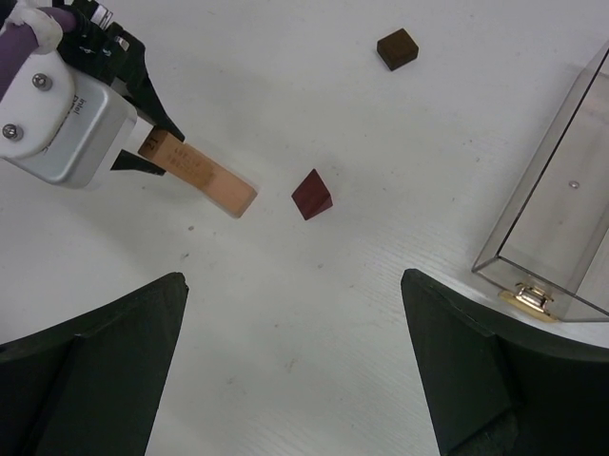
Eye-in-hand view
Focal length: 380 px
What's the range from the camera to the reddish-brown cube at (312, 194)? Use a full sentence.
The distance from the camera to the reddish-brown cube at (312, 194) is 33.1cm.
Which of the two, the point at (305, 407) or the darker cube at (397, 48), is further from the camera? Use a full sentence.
Between the point at (305, 407) and the darker cube at (397, 48), the object deeper in the scene is the darker cube at (397, 48).
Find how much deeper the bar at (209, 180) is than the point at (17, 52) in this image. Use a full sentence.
The depth gap between the point at (17, 52) and the farther bar at (209, 180) is 20.5cm.
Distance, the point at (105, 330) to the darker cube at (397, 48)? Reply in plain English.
Straight-line distance, the point at (105, 330) to the darker cube at (397, 48): 36.3cm.
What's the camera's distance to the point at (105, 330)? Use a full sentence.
The estimated depth of the point at (105, 330) from the camera is 9.0cm.
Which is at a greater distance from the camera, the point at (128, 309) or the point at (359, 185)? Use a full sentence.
Of the pair the point at (128, 309) and the point at (359, 185), the one farther out is the point at (359, 185).
